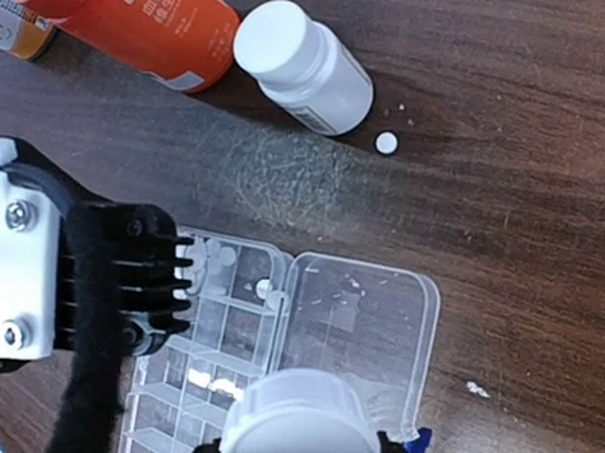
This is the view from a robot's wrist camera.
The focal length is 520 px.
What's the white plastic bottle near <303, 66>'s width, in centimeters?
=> It's about 3.2 centimeters across.
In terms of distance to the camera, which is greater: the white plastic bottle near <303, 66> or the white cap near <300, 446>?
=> The white plastic bottle is more distant.
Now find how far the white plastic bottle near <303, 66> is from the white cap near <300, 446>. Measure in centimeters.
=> Best guess: 12.3 centimeters.
